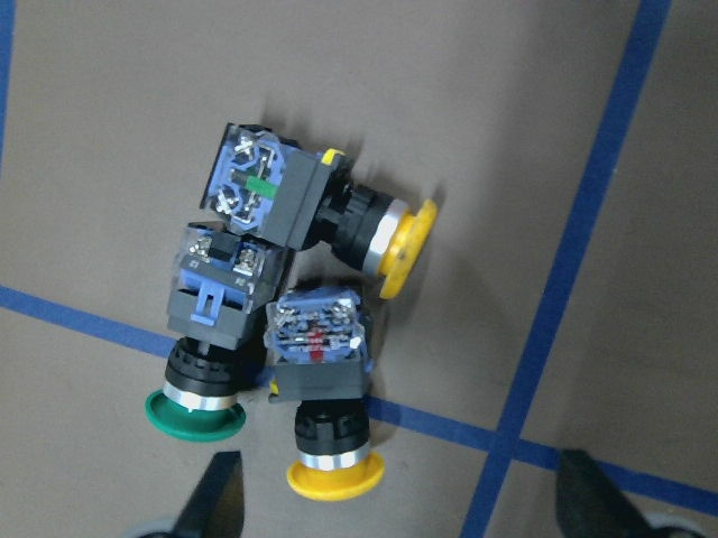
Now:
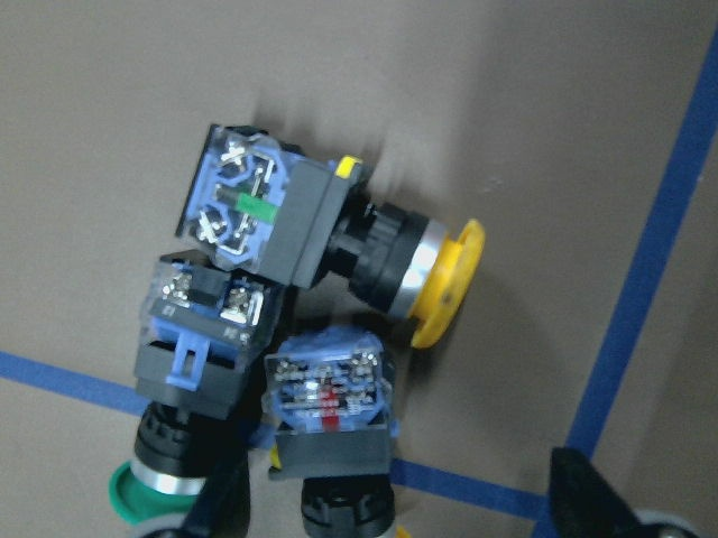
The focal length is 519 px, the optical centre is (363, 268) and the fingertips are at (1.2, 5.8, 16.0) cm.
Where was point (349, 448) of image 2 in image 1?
[330, 376]
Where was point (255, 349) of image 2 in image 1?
[260, 298]
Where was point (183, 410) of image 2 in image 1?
[204, 342]
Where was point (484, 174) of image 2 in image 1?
[443, 166]
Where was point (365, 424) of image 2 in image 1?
[343, 357]
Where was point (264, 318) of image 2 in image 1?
[266, 273]
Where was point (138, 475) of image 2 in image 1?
[168, 395]
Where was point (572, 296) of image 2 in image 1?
[513, 264]
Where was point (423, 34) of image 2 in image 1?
[395, 54]
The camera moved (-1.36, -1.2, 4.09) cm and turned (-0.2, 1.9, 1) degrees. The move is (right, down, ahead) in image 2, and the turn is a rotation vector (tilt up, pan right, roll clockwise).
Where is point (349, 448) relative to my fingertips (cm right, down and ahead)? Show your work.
Same point in image 1: (330, 376)
Lens distortion: small
Without the rotation = (330, 376) rotated by (0.2, -1.9, -1) degrees = (315, 375)
Shift in y = 375 - 448 = -73 px
Pixels from centre = 375 - 268 = 107 px
Depth = (focal length × move down - pixels from centre × move ahead) / shift = (519 × (-1.2) - 107 × 4.09) / (-73) = (-622.8 - 437.63) / (-73) = -1060.43 / (-73) = 14.5 cm
Right of the camera = (x - centre x) × depth / focal length = (349 - 363) × 14.5 / 519 = -0.4 cm
Down from the camera = (y - centre y) × depth / focal length = (448 - 268) × 14.5 / 519 = 5.0 cm
Offset = (right, down, depth) - fingertips = (-0.4, 5.0, 14.5) - (1.2, 5.8, 16.0) = (-1.6, -0.8, -1.5) cm
Would the fingertips close on that exact spot? yes
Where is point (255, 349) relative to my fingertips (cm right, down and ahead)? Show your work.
Same point in image 1: (260, 298)
Lens distortion: small
Without the rotation = (260, 298) rotated by (0.2, -1.9, -1) degrees = (243, 298)
Shift in y = 298 - 349 = -51 px
Pixels from centre = 298 - 268 = 30 px
Depth = (focal length × move down - pixels from centre × move ahead) / shift = (519 × (-1.2) - 30 × 4.09) / (-51) = (-622.8 - 122.7) / (-51) = -745.5 / (-51) = 14.6 cm
Right of the camera = (x - centre x) × depth / focal length = (255 - 363) × 14.6 / 519 = -3.0 cm
Down from the camera = (y - centre y) × depth / focal length = (349 - 268) × 14.6 / 519 = 2.3 cm
Offset = (right, down, depth) - fingertips = (-3.0, 2.3, 14.6) - (1.2, 5.8, 16.0) = (-4.2, -3.5, -1.4) cm
Would the fingertips close on that exact spot? no
